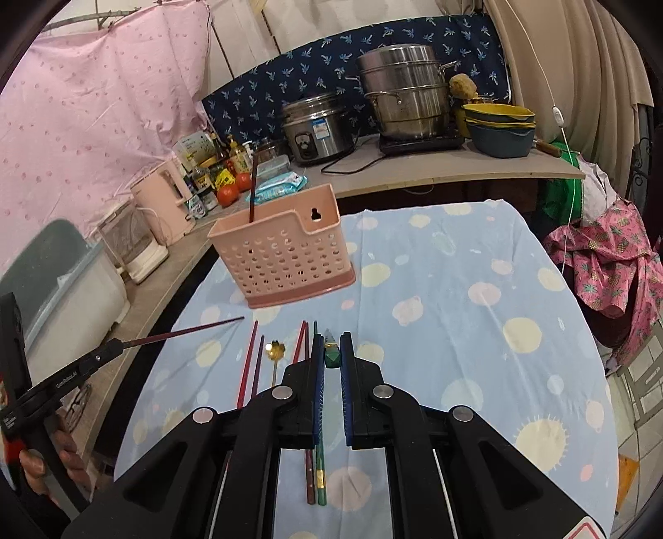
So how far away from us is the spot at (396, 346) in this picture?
29.0cm.
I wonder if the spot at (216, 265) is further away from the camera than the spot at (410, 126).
No.
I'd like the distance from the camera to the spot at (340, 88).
88.7cm.
